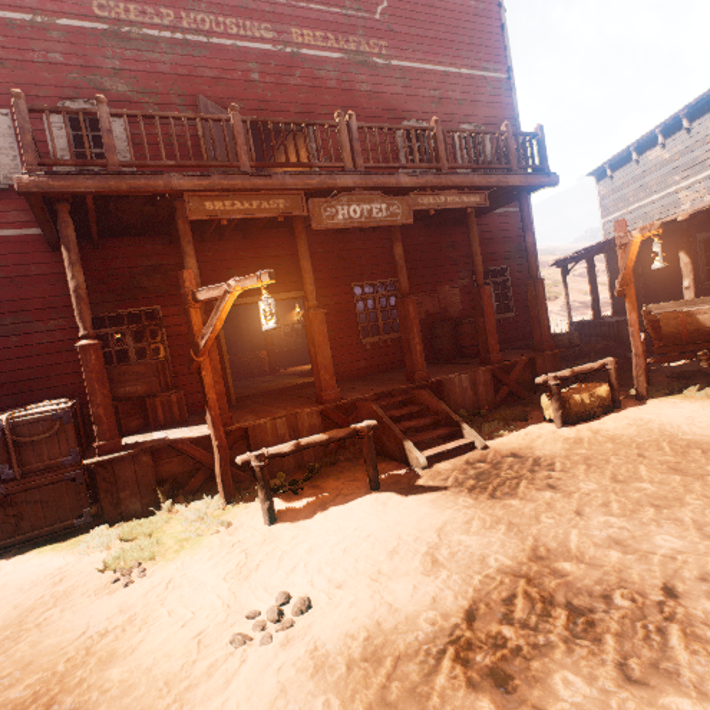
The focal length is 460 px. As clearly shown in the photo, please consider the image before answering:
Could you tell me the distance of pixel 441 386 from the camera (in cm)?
928

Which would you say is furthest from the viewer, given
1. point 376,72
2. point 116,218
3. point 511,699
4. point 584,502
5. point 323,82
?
point 376,72

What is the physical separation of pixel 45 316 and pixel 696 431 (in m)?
11.0

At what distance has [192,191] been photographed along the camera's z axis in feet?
22.2

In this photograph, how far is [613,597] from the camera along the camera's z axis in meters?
3.36

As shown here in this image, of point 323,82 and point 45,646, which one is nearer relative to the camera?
point 45,646

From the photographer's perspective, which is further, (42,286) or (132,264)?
(132,264)

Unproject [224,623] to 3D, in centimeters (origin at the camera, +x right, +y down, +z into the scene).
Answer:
(-108, 221, 367)

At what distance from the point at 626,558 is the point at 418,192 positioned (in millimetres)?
6822

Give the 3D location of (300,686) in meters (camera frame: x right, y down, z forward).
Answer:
(-0.36, 2.14, 2.89)

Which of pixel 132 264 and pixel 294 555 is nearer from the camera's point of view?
pixel 294 555

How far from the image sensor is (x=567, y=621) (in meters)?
3.15

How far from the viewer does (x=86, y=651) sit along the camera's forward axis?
3.51 metres

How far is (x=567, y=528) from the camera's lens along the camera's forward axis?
4.45 meters

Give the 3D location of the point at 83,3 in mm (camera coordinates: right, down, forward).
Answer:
(-5393, -6950, 8983)

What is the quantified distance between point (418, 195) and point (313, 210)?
2222 mm

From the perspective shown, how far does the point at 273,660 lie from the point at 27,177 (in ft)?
20.6

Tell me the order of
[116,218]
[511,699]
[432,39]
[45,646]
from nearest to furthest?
[511,699]
[45,646]
[116,218]
[432,39]

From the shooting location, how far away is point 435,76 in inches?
516

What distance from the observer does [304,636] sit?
3.38 metres

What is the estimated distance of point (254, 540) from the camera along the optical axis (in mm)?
5179

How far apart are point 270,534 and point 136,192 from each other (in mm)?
5016

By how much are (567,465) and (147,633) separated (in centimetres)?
518
